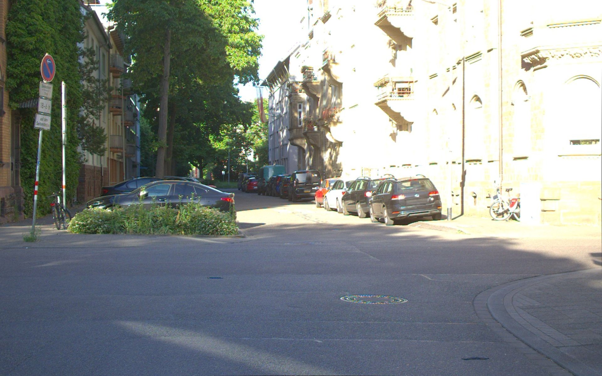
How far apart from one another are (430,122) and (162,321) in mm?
34228

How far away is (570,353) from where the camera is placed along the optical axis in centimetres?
906

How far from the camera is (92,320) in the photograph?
415 inches

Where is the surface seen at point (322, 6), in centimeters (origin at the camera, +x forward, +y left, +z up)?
(7887, -173, 1295)

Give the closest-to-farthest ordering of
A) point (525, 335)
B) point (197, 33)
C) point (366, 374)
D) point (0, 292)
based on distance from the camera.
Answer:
point (366, 374)
point (525, 335)
point (0, 292)
point (197, 33)

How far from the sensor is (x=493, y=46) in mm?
34113

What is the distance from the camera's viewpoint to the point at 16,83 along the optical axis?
3095 cm

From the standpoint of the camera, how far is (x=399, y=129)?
167 ft

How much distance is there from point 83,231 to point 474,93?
15.6 m

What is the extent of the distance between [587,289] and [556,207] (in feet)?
51.7

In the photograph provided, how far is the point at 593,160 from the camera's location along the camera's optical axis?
28272 mm

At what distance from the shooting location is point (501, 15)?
33.2 meters

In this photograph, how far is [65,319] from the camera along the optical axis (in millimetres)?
10553

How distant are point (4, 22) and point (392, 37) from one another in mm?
26485

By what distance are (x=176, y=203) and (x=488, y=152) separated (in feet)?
43.0

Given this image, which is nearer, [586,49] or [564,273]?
[564,273]

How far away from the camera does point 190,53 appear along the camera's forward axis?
5546 centimetres

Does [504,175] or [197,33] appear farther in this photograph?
[197,33]

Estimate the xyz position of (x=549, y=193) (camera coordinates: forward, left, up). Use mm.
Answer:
(29144, -6794, -237)

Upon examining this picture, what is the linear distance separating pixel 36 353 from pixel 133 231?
59.7 feet

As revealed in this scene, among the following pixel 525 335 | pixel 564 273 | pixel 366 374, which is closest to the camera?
pixel 366 374

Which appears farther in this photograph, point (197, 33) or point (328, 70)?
point (328, 70)

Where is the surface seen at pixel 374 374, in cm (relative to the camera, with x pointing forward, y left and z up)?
(791, -55, -139)
